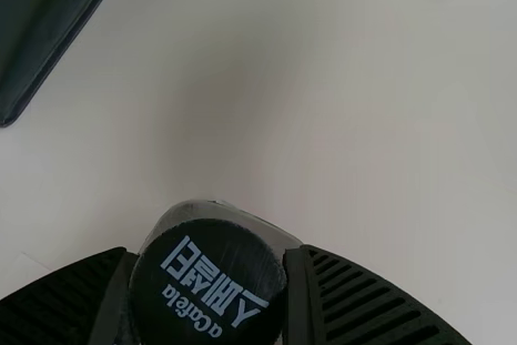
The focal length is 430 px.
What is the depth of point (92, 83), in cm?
29.9
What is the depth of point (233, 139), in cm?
28.6
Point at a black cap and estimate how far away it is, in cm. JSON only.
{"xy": [206, 284], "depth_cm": 10.5}
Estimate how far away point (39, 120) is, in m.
0.29
